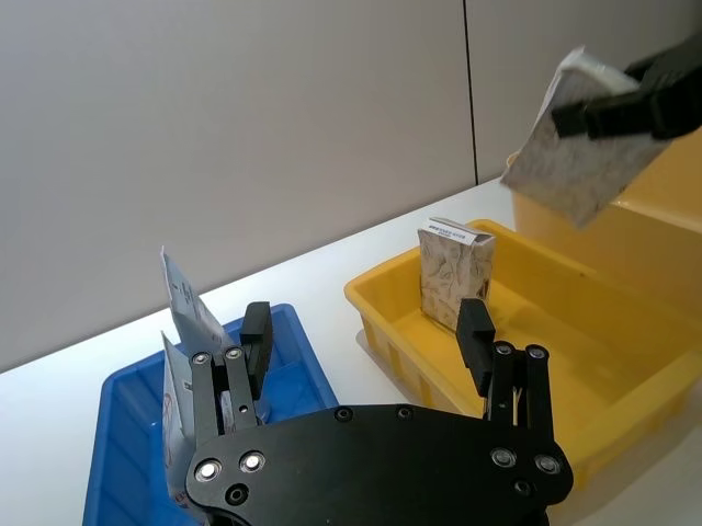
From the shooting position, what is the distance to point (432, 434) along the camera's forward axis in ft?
0.381

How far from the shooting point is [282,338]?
43.3cm

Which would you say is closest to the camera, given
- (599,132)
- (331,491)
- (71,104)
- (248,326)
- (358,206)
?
(331,491)

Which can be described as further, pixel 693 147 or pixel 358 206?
pixel 358 206

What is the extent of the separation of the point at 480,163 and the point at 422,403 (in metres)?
0.470

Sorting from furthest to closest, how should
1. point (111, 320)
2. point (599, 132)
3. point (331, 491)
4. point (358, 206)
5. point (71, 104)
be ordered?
point (358, 206)
point (111, 320)
point (71, 104)
point (599, 132)
point (331, 491)

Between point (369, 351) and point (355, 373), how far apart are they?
0.032 m

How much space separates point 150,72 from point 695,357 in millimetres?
529

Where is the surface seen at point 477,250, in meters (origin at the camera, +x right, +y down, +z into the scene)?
(0.104, -0.011, 0.351)

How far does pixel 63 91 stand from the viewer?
1.365 ft

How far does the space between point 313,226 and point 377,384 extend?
278mm

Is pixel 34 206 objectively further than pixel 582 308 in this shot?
Yes

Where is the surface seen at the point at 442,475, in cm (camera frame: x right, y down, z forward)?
(2.3, 5.2, 10.6)

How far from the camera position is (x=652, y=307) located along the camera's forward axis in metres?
0.312

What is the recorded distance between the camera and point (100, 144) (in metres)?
0.449

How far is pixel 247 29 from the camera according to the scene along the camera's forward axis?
471 millimetres

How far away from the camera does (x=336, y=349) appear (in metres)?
0.458

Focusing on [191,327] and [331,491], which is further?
[191,327]

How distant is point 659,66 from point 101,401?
0.463 meters

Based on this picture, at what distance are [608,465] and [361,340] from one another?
0.793 feet

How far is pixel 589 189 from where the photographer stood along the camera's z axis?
0.908 ft

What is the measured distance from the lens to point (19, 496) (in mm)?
378

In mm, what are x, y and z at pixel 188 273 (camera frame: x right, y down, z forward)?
(-209, 12, 558)
